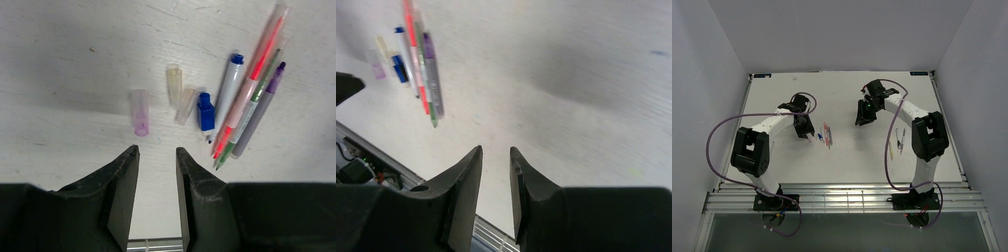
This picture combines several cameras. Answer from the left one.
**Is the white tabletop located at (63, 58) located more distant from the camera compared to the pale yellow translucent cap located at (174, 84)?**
No.

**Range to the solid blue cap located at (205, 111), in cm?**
I'd estimate 17.0 cm.

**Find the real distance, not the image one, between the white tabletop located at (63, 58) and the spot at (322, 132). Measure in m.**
Straight line: 0.278 m.

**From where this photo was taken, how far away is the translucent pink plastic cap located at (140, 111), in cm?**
About 17.3 cm from the camera.

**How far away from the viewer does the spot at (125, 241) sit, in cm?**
Maybe 11.1 cm.

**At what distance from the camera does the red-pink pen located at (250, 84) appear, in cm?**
Approximately 16.7 cm.

